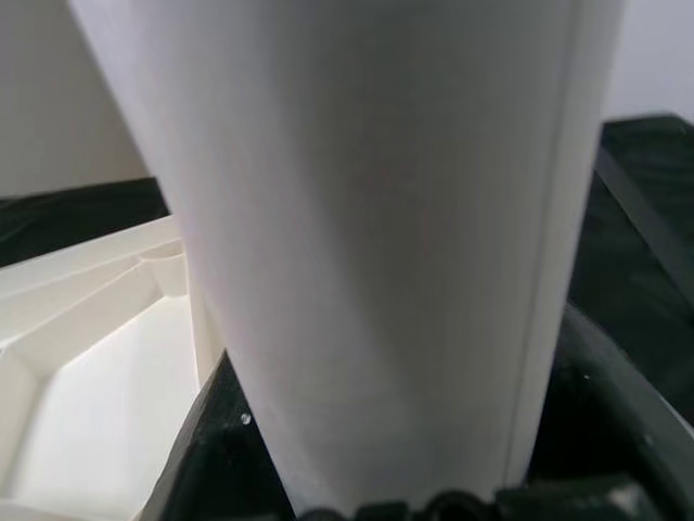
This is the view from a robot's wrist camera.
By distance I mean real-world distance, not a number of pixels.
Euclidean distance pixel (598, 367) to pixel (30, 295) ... 13 inches
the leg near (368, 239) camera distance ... 2 inches
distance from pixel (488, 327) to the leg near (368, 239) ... 1 inch
